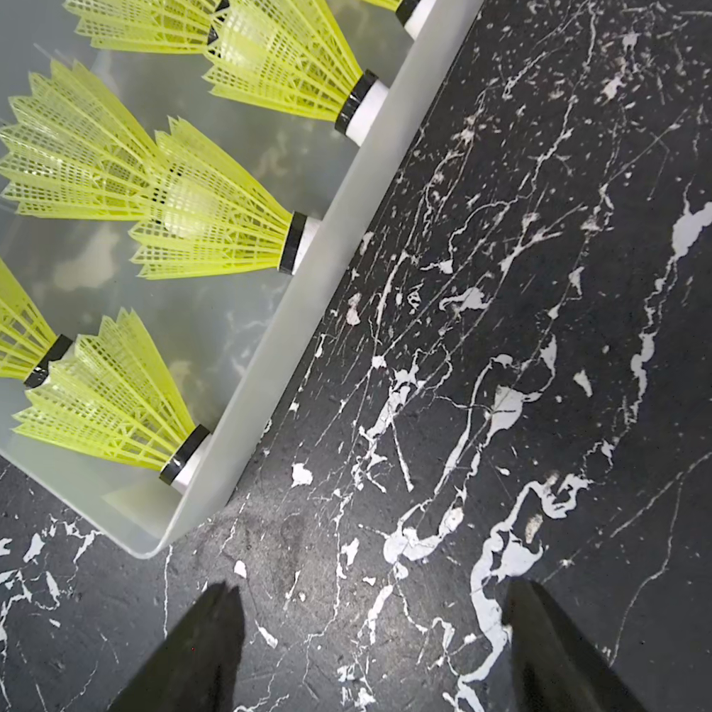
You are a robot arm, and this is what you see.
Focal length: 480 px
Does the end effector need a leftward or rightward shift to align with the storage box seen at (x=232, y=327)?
left
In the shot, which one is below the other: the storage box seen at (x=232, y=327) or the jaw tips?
the jaw tips
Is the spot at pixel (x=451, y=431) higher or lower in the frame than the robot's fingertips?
higher
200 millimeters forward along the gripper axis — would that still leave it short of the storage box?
no
